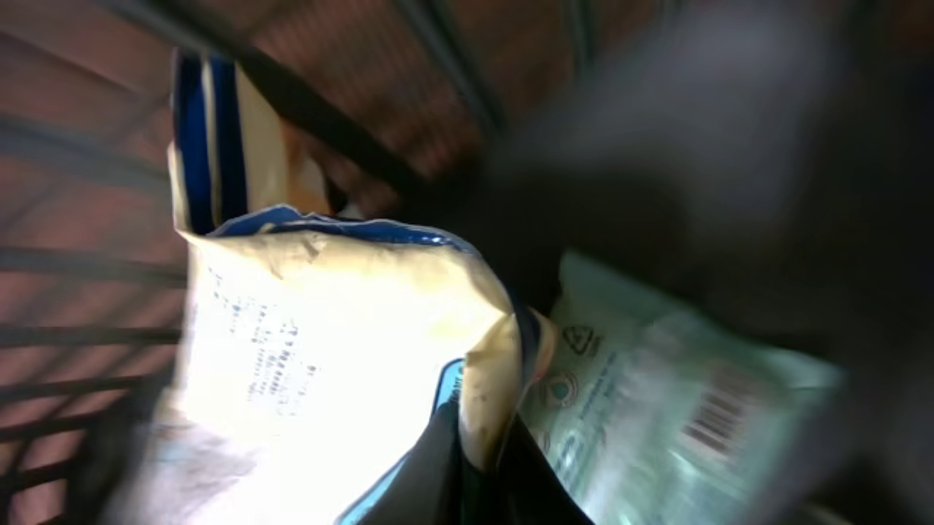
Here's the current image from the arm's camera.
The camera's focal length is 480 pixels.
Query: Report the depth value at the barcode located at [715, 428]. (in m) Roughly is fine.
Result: 0.14 m
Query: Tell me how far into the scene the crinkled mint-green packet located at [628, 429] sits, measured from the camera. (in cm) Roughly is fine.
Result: 15 cm
